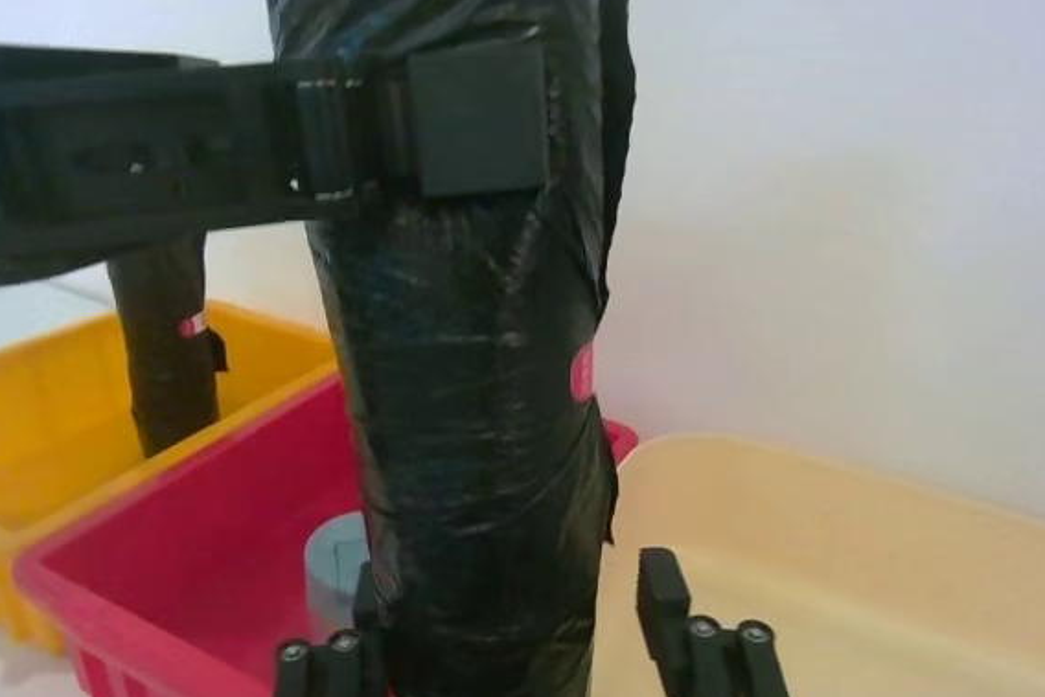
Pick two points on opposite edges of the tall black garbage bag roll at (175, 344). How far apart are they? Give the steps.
Real span ≈ 4.9 cm
Endpoints: (128, 353), (218, 337)
Apparent span = √((218 − 128)² + (353 − 337)²) = 91 px
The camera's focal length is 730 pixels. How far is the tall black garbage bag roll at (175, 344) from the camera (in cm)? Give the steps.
Distance = focal length × real span ÷ apparent span = 730 × 4.9 ÷ 91 = 39.3 cm
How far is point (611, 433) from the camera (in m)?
0.383
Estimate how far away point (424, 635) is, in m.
0.136
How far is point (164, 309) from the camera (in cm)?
38.9
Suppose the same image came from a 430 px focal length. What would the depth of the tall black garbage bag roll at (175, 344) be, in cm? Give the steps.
Distance = focal length × real span ÷ apparent span = 430 × 4.9 ÷ 91 = 23.2 cm
